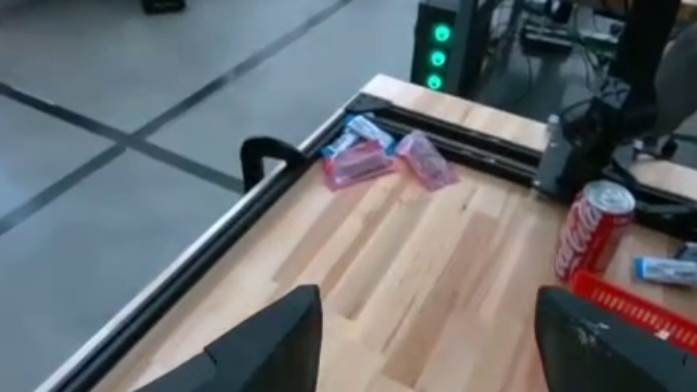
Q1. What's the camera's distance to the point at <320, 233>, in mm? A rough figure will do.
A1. 672 millimeters

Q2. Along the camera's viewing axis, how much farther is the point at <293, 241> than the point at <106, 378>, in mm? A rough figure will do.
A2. 147 millimeters

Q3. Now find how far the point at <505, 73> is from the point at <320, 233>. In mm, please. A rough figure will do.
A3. 2279 millimeters

